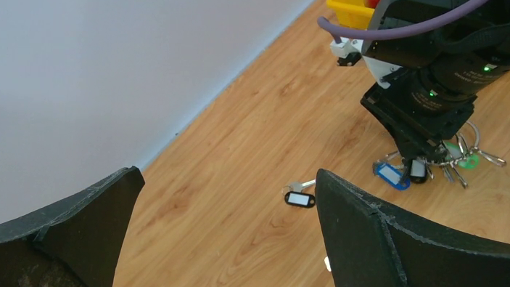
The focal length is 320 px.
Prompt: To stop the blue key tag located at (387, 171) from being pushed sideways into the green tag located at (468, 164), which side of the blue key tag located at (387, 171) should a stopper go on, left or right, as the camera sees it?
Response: right

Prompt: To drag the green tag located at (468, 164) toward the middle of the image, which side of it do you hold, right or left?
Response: left

